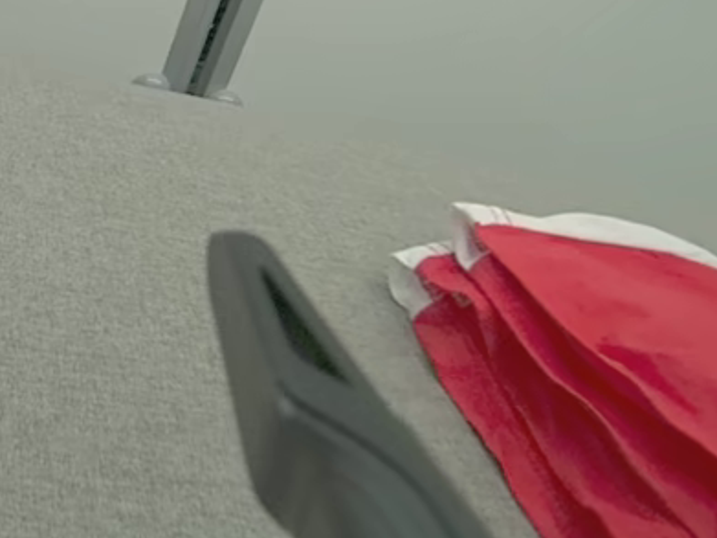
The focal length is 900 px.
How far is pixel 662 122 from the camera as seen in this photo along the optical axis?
102.3cm

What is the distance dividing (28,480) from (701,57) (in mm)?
897

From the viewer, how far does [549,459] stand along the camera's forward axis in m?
0.303

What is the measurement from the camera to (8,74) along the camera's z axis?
416 millimetres

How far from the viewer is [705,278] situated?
37.0 centimetres

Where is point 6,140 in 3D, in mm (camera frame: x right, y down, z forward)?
(-139, -50, 352)

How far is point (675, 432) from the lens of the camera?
0.949 ft

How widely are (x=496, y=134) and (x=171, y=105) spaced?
0.565m

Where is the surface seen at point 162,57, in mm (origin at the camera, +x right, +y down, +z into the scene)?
(-168, -188, 803)

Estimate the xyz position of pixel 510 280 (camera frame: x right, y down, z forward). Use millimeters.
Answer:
(46, 2, 330)

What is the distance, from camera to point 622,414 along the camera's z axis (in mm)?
301

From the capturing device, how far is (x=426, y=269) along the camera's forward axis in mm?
345

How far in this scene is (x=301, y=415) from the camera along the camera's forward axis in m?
0.082

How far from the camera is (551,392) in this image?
310 millimetres

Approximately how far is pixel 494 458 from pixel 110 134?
0.651 feet
